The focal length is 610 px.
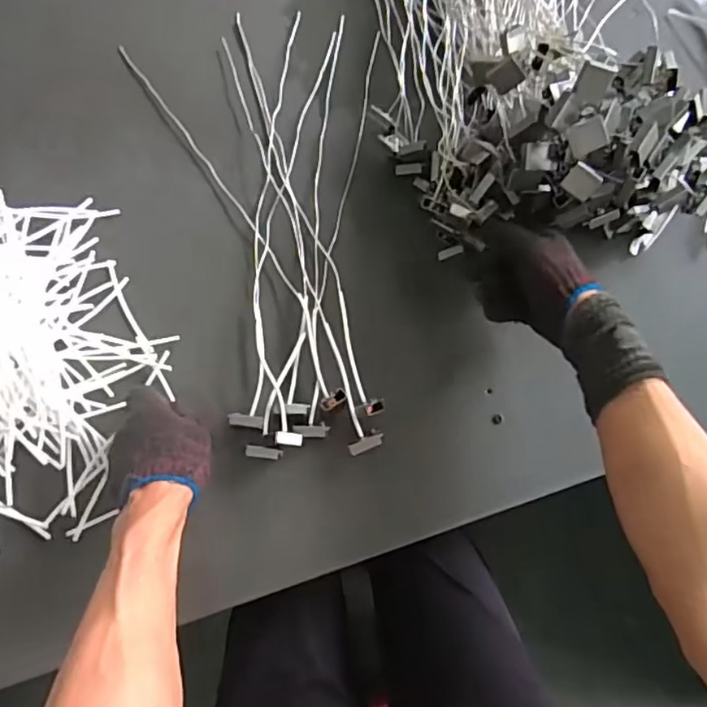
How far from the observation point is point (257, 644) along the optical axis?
59.6 centimetres

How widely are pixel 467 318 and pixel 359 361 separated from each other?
0.422 ft

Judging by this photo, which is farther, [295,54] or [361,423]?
[295,54]

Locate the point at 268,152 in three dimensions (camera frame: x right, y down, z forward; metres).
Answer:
(-0.100, -0.239, 0.728)

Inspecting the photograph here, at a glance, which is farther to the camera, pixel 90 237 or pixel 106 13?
pixel 106 13

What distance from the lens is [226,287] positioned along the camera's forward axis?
0.68 metres

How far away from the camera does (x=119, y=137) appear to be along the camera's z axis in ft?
2.48

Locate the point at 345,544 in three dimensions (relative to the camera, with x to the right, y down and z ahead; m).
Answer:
(-0.007, 0.191, 0.612)

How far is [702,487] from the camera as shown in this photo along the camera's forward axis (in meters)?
0.41

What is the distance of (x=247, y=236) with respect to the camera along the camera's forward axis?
69.5 centimetres

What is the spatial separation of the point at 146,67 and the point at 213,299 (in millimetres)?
332

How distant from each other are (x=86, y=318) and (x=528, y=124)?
0.49 metres

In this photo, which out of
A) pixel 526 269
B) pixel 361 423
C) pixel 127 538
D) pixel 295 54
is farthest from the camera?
pixel 295 54

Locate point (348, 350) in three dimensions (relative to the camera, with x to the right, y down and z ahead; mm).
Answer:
(-4, -3, 630)

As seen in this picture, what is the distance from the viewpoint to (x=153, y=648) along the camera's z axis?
1.403 ft

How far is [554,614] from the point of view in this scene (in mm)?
1423

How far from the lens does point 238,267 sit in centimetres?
68.6

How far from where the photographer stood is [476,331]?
654 mm

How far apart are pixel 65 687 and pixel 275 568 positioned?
23.6cm

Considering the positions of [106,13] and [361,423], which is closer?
[361,423]

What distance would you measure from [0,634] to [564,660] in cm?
124.0

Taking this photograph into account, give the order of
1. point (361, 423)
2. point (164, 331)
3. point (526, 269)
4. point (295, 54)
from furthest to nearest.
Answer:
1. point (295, 54)
2. point (164, 331)
3. point (361, 423)
4. point (526, 269)

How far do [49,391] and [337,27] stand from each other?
0.56 m
